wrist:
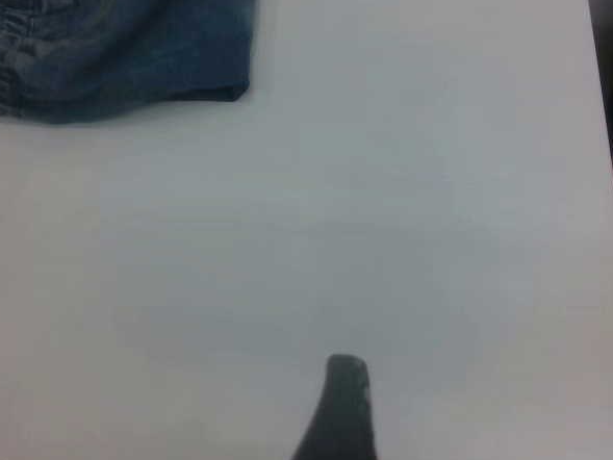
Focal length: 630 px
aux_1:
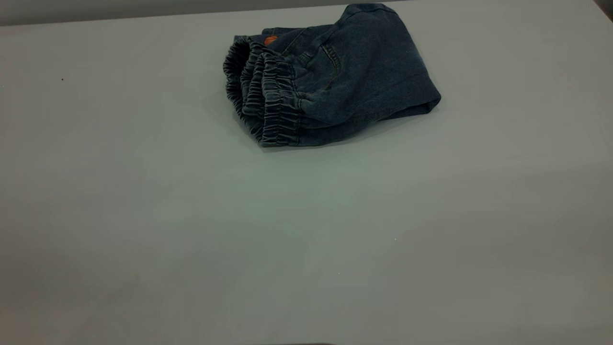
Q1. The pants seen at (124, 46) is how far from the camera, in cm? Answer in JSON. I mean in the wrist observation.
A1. {"value_cm": 52.1}

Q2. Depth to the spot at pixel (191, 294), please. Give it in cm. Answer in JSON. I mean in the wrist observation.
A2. {"value_cm": 45.3}

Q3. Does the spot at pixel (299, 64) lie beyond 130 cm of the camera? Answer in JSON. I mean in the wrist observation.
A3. {"value": false}

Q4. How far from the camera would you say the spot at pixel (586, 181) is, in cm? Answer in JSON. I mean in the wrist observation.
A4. {"value_cm": 50.9}

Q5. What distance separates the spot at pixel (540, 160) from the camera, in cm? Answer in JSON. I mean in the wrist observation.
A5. {"value_cm": 51.7}

